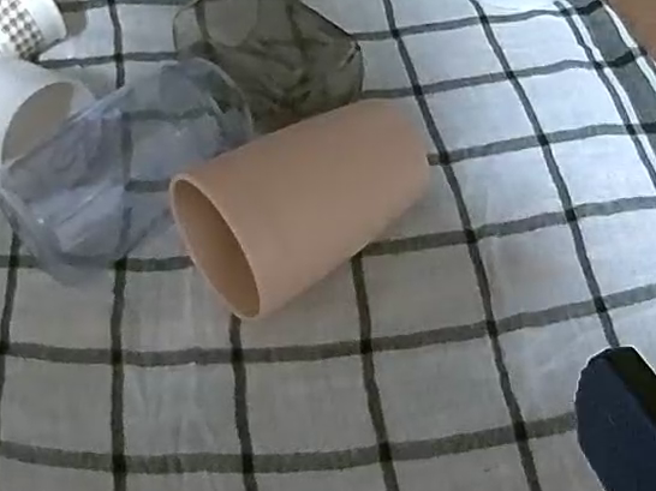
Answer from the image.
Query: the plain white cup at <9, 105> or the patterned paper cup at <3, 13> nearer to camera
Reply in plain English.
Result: Between the plain white cup at <9, 105> and the patterned paper cup at <3, 13>, the one more in the foreground is the plain white cup.
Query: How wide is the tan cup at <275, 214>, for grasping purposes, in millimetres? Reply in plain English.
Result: To grasp the tan cup at <275, 214>, the gripper must open about 67 mm.
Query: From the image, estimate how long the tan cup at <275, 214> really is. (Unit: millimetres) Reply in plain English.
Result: From one end to the other, the tan cup at <275, 214> is roughly 124 mm.
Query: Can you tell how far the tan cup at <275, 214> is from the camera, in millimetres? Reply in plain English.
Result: Seen from the camera, the tan cup at <275, 214> lies at a depth of 306 mm.
